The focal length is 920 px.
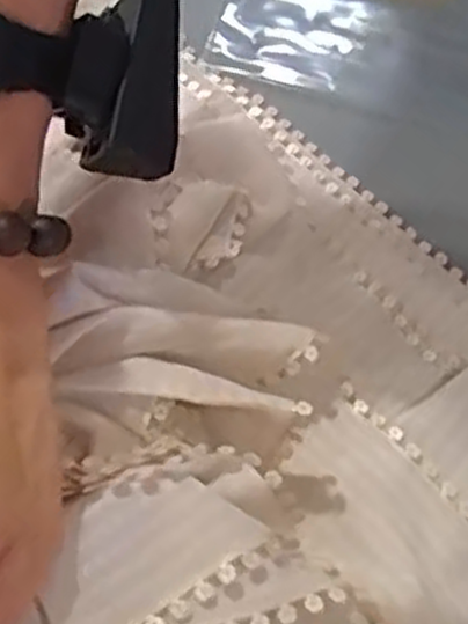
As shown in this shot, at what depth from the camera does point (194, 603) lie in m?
0.318

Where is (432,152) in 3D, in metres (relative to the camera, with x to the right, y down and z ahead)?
(0.103, -0.083, 0.475)

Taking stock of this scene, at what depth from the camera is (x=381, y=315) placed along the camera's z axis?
41.9cm

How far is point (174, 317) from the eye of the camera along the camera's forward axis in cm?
35.4

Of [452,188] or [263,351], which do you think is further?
[452,188]

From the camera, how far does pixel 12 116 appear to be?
0.976 ft

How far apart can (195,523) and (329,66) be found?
11.08 inches

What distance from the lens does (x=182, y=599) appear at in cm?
31.8

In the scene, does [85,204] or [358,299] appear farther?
[358,299]

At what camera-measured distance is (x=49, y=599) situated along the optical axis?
0.320m

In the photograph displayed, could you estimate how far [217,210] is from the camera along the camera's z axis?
1.366 feet

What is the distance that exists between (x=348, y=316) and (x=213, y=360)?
8.3cm

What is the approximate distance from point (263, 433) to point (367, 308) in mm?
89

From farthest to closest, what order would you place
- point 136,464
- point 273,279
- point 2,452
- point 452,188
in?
point 452,188, point 273,279, point 136,464, point 2,452

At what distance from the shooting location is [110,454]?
339 millimetres

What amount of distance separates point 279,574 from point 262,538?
13 mm

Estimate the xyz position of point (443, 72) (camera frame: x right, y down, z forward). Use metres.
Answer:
(0.116, -0.133, 0.502)

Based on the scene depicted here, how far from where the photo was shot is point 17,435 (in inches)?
11.89

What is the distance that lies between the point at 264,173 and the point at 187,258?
6.1 centimetres

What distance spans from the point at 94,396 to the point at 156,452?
30 millimetres

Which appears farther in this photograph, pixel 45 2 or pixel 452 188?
pixel 452 188

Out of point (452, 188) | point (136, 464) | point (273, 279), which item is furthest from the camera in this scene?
point (452, 188)

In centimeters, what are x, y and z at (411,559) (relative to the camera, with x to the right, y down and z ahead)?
(6.5, 9.0, 35.5)
